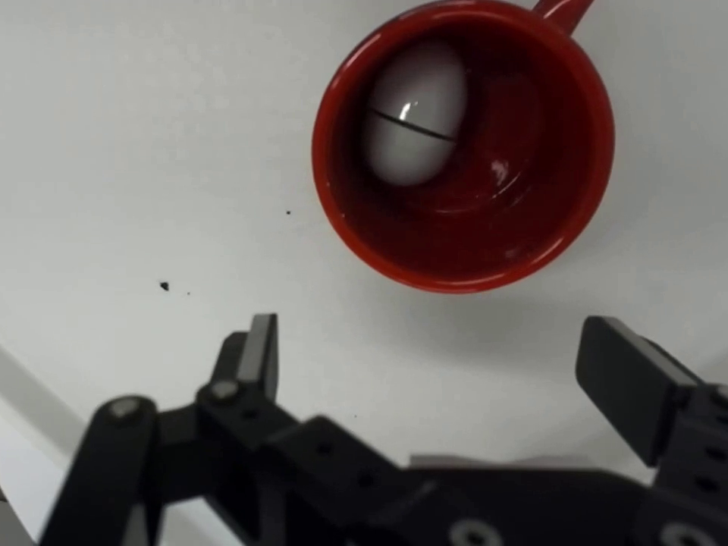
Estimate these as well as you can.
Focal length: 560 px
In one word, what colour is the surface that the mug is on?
White
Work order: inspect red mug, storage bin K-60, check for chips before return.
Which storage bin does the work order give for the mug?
The work order gives storage bin K-60.
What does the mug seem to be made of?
Glazed ceramic
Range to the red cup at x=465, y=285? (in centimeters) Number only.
19.6
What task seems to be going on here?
A gripper seems to be putting a white egg-shaped object into a red mug or taking it out.
